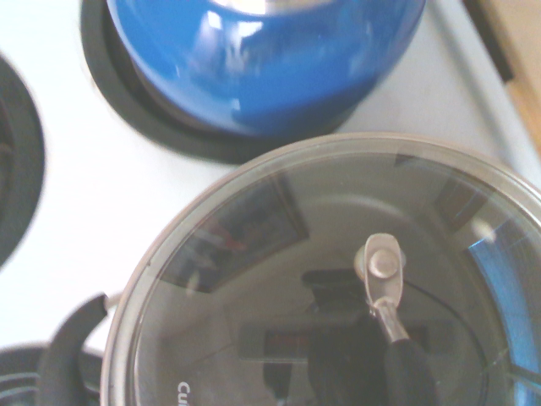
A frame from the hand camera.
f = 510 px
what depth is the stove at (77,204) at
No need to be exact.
About 31cm
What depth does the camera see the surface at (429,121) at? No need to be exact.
About 33cm
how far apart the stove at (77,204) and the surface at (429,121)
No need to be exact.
About 22cm
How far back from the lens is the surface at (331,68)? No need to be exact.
About 23cm
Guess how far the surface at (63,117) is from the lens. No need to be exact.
About 31cm
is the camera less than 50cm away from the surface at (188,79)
Yep
